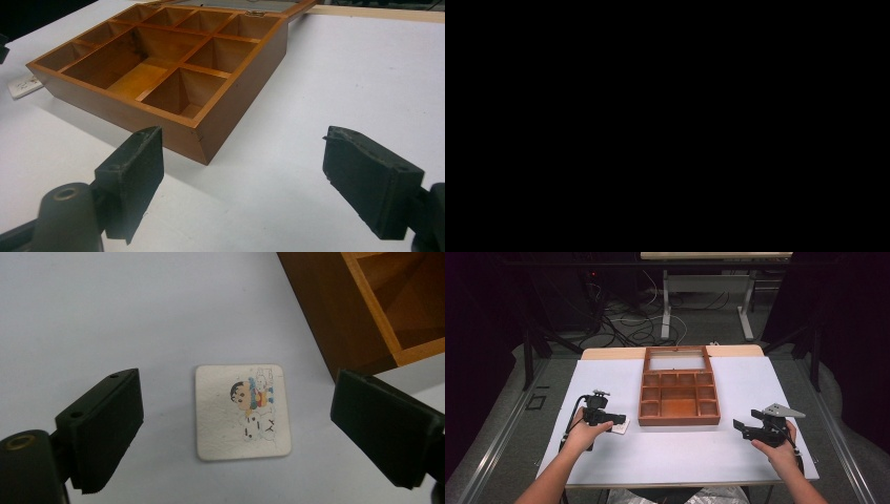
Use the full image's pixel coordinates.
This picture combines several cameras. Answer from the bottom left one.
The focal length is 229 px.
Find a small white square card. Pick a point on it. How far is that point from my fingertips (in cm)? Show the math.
Where the fingertips would meet: at (242, 393), depth ≈ 11.4 cm
Small white square card: at (241, 410), depth ≈ 14.2 cm
Ahead = object depth - fingertip depth = 14.2 - 11.4 = 2.8 cm
Right of the fingertips ≈ 0.2 cm
Down from the fingertips ≈ 1.3 cm
Distance = sqrt(ahead^2 + right^2 + down^2) = sqrt(2.8^2 + 0.2^2 + 1.3^2) = 3.1 cm
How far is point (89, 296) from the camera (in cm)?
15.1
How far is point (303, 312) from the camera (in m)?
0.17
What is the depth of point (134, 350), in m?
0.15
